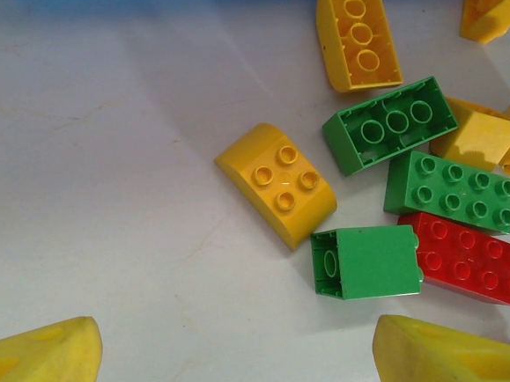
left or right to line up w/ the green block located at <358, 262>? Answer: The green block located at <358, 262> lies to the gripper's right.
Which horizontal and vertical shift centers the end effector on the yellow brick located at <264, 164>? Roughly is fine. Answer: Getting the TCP in line with the yellow brick located at <264, 164> takes 14 mm to the right and 17 mm up.
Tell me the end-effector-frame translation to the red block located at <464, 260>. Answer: In the end effector's own frame, reaching the red block located at <464, 260> takes a move of 118 mm to the right, 30 mm down and 78 mm forward.
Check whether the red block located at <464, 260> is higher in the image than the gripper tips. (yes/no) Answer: Yes.
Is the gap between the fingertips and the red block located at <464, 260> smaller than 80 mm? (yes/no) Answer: no
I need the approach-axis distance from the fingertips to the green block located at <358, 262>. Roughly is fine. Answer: In the pointing direction, the distance still to close between the jaws and the green block located at <358, 262> is 59 mm.
